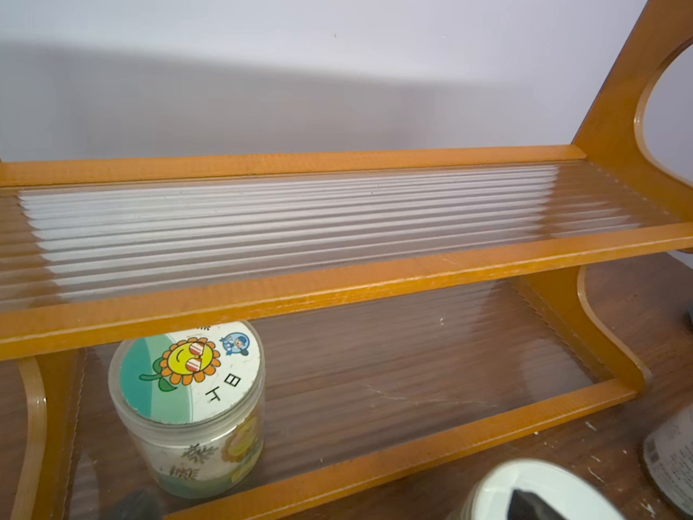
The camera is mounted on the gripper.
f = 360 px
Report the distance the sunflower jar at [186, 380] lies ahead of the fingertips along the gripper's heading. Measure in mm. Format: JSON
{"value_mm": 94}

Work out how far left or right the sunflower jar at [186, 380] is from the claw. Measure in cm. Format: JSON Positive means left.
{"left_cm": 7.7}

